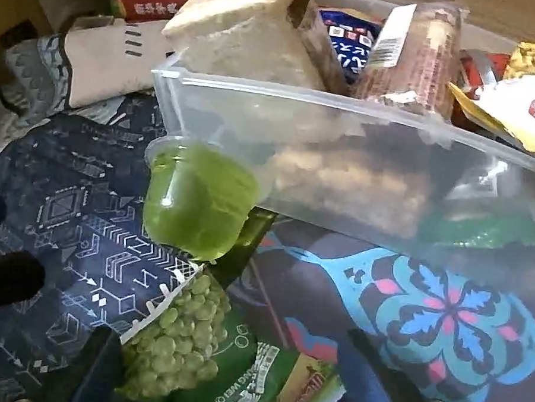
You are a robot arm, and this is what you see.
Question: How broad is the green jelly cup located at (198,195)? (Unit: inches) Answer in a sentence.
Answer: The span of the green jelly cup located at (198,195) from edge to edge is 1.7 inches.

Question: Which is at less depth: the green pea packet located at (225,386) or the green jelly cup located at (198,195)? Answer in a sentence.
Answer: Of the green pea packet located at (225,386) and the green jelly cup located at (198,195), the camera is closer to the green pea packet.

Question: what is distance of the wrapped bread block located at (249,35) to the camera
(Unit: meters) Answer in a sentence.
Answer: Measured from the camera, the wrapped bread block located at (249,35) is 0.112 meters away.

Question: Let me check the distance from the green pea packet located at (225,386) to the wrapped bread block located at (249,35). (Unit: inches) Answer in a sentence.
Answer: In the real scene, the green pea packet located at (225,386) and the wrapped bread block located at (249,35) are separated by 4.6 inches, point to point.

